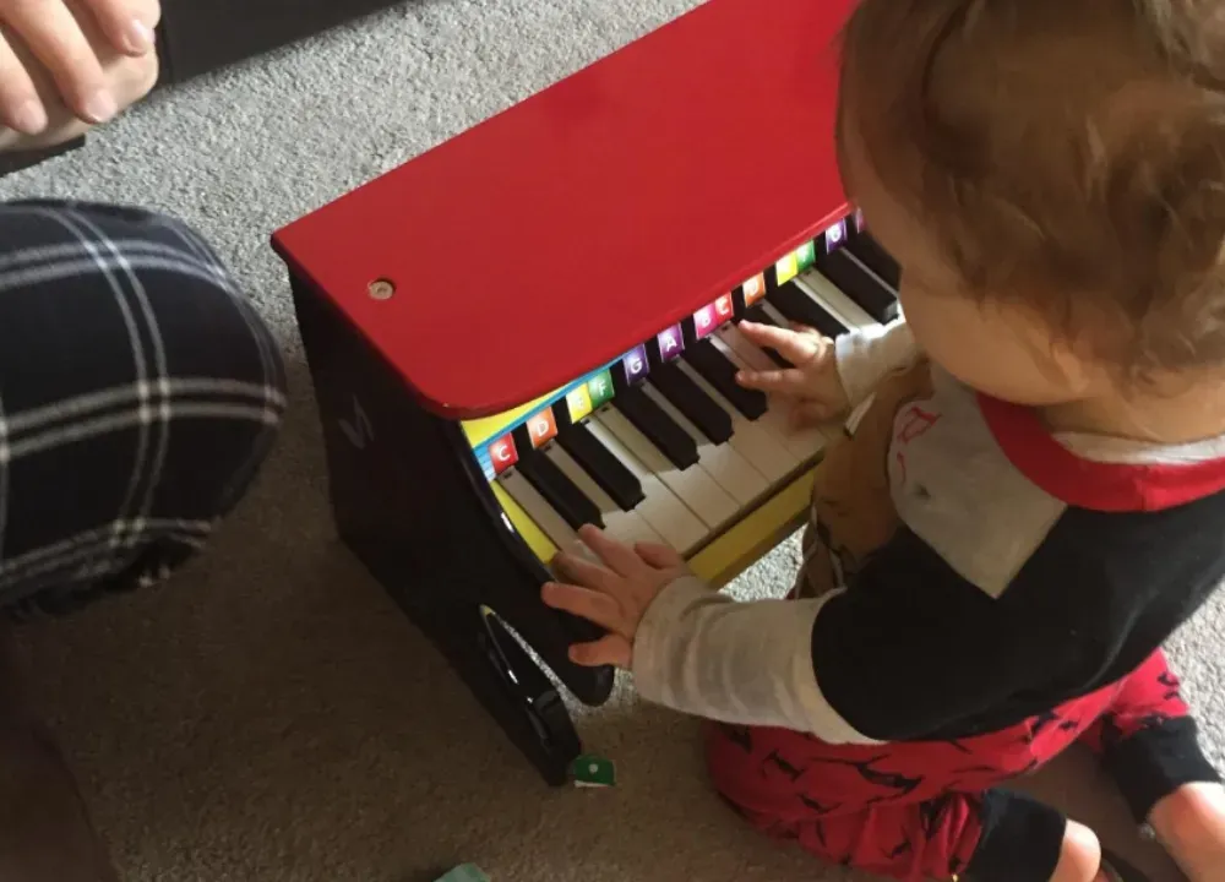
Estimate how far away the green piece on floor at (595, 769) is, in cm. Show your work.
Edges: (570, 771), (615, 771)
Physical span ≈ 4.2 cm
Span in pixels = 615 - 570 = 45 px
Focal length ≈ 1250 px
Distance = focal length × physical span / span in pixels = 1250 × 4.2 / 45 = 116.7 cm
